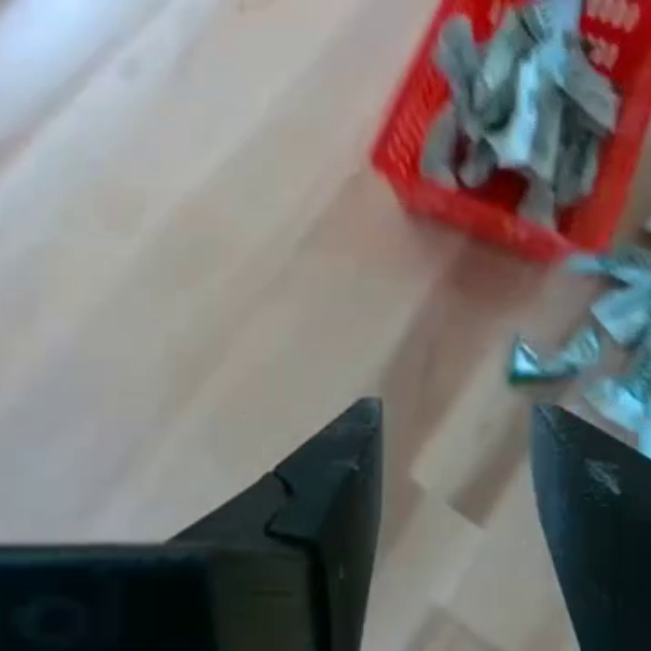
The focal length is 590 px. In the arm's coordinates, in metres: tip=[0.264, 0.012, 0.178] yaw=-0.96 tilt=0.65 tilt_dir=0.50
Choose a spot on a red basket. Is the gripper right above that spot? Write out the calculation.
Red basket: at (630, 28)
Where the gripper would land: (402, 481)
Error right in the image ≈ 0.118 m
Error up in the image ≈ 0.233 m
Image right, in the arm's axes = (cos(yaw), sin(yaw)) = (cos(-0.96), sin(-0.96)) = (0.574, -0.819)
Image up, in the arm's axes = (-sin(yaw), cos(yaw)) = (0.819, 0.574)
Move = error right × image right + error up × image up = 0.118 × (0.574, -0.819) + 0.233 × (0.819, 0.574) = (0.259, 0.037) m
Goal = tip + move = (0.264, 0.012) + (0.259, 0.037) = (0.523, 0.049) m
Length of the move = √(0.259² + 0.037²) = 0.262 m
Lined up (within 0.02 m)? 0.262 ≥ 0.02, so no
